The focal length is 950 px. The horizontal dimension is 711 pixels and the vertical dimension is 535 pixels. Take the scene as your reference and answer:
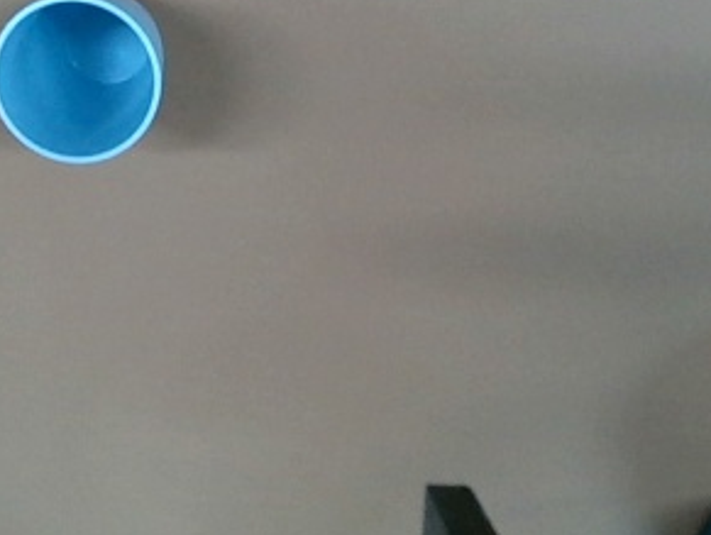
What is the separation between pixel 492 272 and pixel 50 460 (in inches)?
12.11

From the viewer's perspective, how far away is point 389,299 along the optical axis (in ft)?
1.931

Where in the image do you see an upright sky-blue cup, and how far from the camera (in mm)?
(76, 79), 500 mm

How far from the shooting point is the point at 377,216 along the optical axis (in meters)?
0.565

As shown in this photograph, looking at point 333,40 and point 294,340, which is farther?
point 294,340

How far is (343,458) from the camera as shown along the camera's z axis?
633mm

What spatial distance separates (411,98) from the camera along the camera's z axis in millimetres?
538

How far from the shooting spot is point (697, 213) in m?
0.586

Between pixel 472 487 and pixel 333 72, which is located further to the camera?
pixel 472 487

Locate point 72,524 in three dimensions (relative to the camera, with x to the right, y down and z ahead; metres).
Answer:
(-0.191, 0.172, 0.635)

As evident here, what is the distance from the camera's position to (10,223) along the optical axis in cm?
54.3

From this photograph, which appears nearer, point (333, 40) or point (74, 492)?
point (333, 40)

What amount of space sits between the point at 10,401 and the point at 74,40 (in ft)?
0.792

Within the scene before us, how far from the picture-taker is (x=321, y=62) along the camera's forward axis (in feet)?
1.716

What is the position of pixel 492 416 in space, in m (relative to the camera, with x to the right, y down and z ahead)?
(0.084, 0.092, 0.630)

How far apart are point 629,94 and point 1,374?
1.354 feet

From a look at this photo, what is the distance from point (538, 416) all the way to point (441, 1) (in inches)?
10.75

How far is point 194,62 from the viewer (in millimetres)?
515
